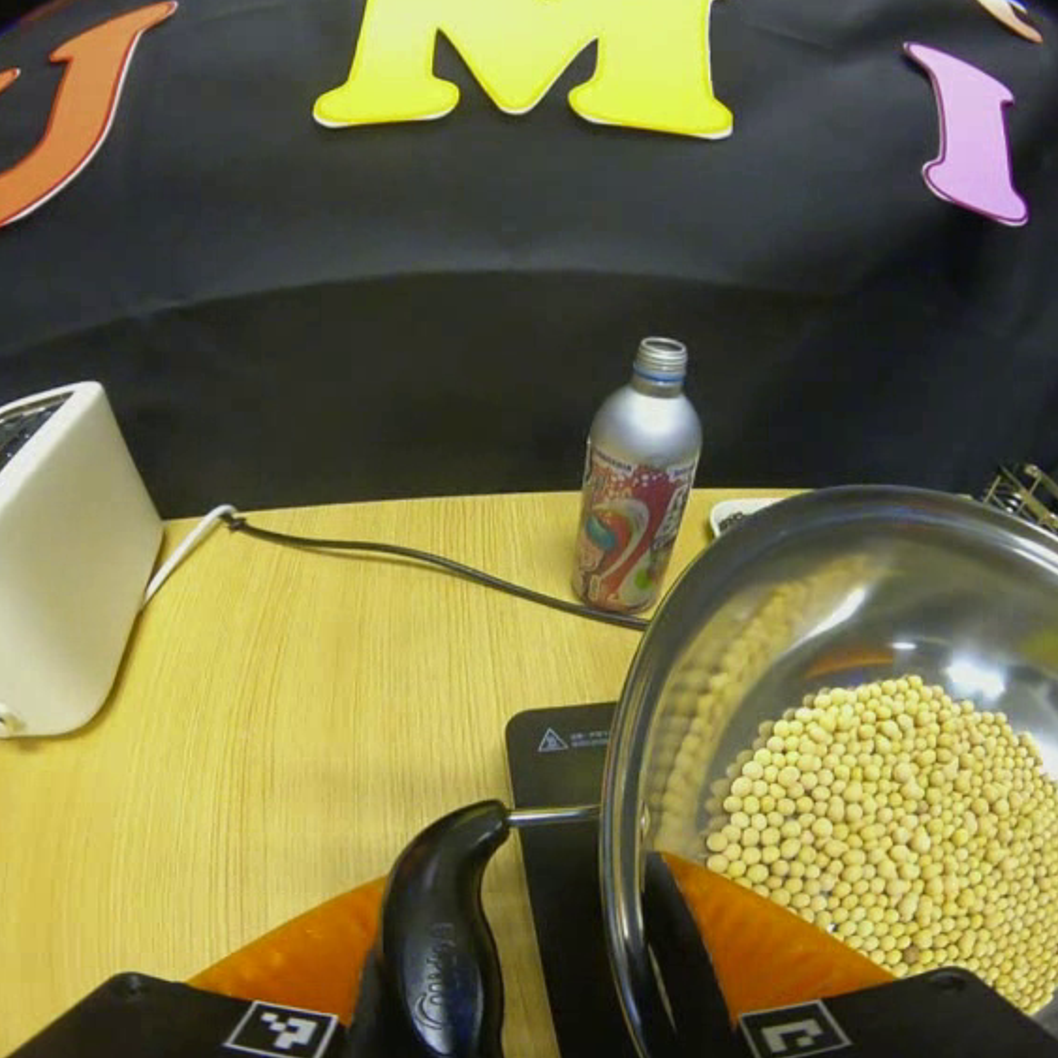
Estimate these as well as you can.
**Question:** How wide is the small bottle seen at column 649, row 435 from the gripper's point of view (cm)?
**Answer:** about 5.7 cm

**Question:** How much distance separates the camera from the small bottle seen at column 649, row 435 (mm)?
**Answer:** about 283 mm

